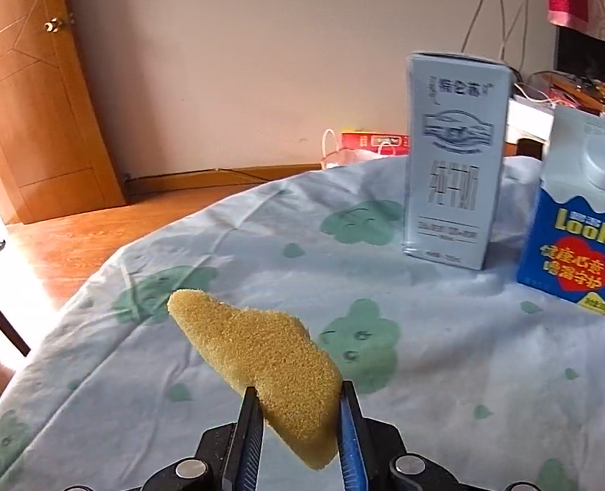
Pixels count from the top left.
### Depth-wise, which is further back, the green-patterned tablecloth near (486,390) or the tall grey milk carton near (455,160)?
the tall grey milk carton

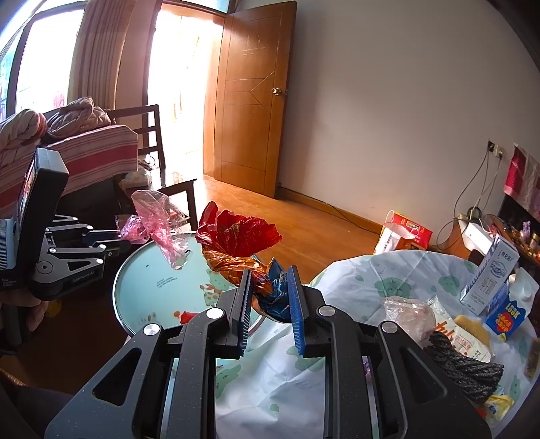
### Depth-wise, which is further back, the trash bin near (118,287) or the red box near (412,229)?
the red box

